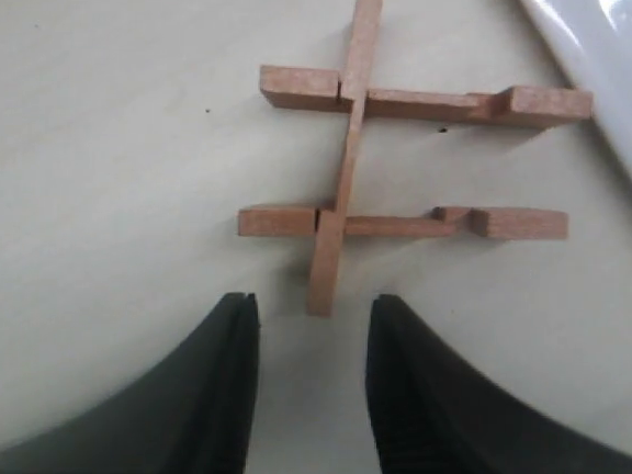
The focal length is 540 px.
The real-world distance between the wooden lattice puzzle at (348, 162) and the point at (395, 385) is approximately 5.3 centimeters.
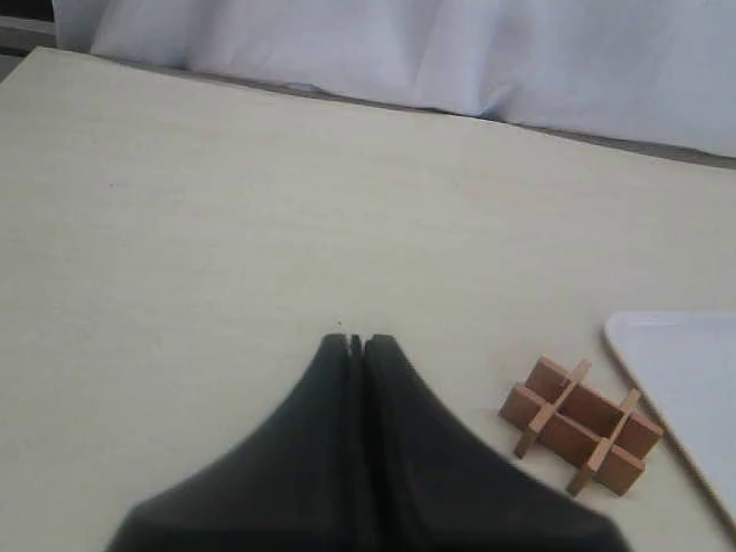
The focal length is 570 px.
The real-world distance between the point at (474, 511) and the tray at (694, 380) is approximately 40.0 centimeters.
